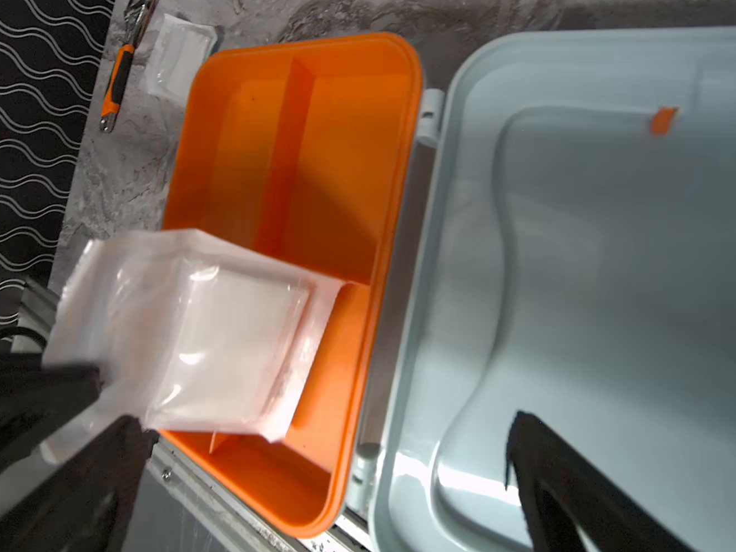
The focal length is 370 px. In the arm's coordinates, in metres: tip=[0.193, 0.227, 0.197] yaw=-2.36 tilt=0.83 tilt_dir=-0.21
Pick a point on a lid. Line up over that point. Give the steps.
Lid: at (645, 296)
Where the gripper would land: (430, 383)
Gap right in the image: about 0.083 m
Gap up in the image: about 0.036 m
Image right, in the arm's axes = (cos(yaw), sin(yaw)) = (cos(-2.36), sin(-2.36)) = (-0.710, -0.704)
Image up, in the arm's axes = (-sin(yaw), cos(yaw)) = (0.704, -0.710)
Move = gap right * image right + gap up * image up = 0.083 * (-0.710, -0.704) + 0.036 * (0.704, -0.710) = (-0.034, -0.084) m
Target = tip + move = (0.193, 0.227) + (-0.034, -0.084) = (0.159, 0.143) m
Distance to move = sqrt((-0.034)^2 + (-0.084)^2) = 0.091 m
Lined up before moving (within 0.02 m)? 0.091 >= 0.02, so no
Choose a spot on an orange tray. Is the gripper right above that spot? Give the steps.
Orange tray: at (301, 116)
Where the gripper would land: (430, 383)
Gap right in the image: about -0.071 m
Gap up in the image: about 0.136 m
Image right, in the arm's axes = (cos(yaw), sin(yaw)) = (cos(-2.36), sin(-2.36)) = (-0.710, -0.704)
Image up, in the arm's axes = (-sin(yaw), cos(yaw)) = (0.704, -0.710)
Move = gap right * image right + gap up * image up = -0.071 * (-0.710, -0.704) + 0.136 * (0.704, -0.710) = (0.146, -0.047) m
Target = tip + move = (0.193, 0.227) + (0.146, -0.047) = (0.339, 0.180) m
Distance to move = sqrt(0.146^2 + (-0.047)^2) = 0.153 m
Lined up (within 0.02 m)? 0.153 >= 0.02, so no
